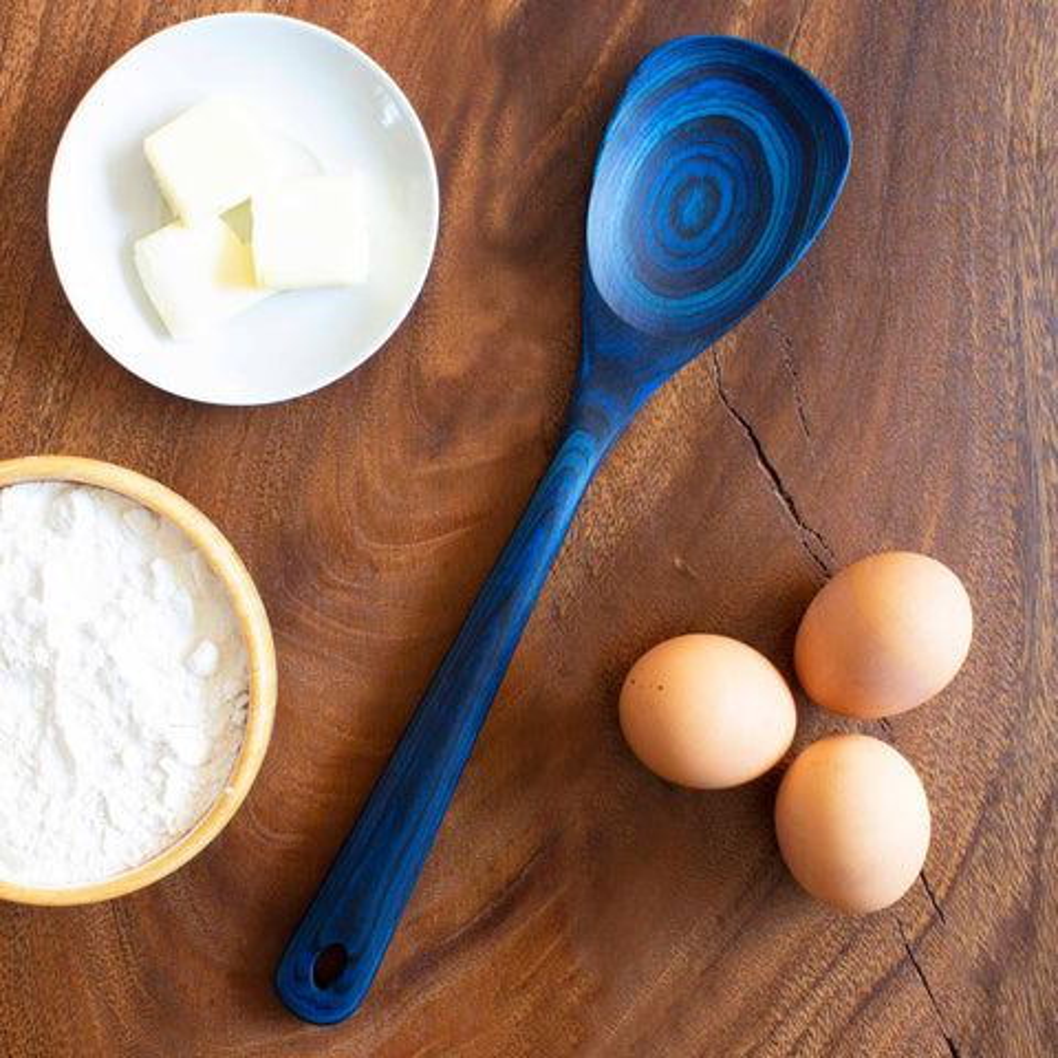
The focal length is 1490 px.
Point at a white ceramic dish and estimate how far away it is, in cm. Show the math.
Position in the image: (133, 203)
Endpoints: (133, 371), (349, 45)
Size in the image = sqrt((349 - 133)^2 + (371 - 45)^2) = 391 px
True size: about 11.6 cm
Depth = focal length * true size / size in the image = 1490 * 11.6 / 391 = 44.2 cm
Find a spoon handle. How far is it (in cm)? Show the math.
Position in the image: (430, 754)
Endpoints: (303, 1015), (598, 415)
Size in the image = sqrt((598 - 303)^2 + (1015 - 415)^2) = 669 px
True size: about 20.2 cm
Depth = focal length * true size / size in the image = 1490 * 20.2 / 669 = 45.0 cm
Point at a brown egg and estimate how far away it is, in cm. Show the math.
Position in the image: (884, 635)
Endpoints: (805, 691), (959, 583)
Size in the image = sqrt((959 - 805)^2 + (691 - 583)^2) = 188 px
True size: about 5.5 cm
Depth = focal length * true size / size in the image = 1490 * 5.5 / 188 = 43.6 cm
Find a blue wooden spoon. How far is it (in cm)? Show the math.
Position in the image: (646, 316)
Endpoints: (303, 1017), (772, 51)
Size in the image = sqrt((772 - 303)^2 + (1017 - 51)^2) = 1074 px
True size: about 33.1 cm
Depth = focal length * true size / size in the image = 1490 * 33.1 / 1074 = 45.9 cm
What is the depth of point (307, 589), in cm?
46.0
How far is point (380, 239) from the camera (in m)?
0.449
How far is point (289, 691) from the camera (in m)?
0.460
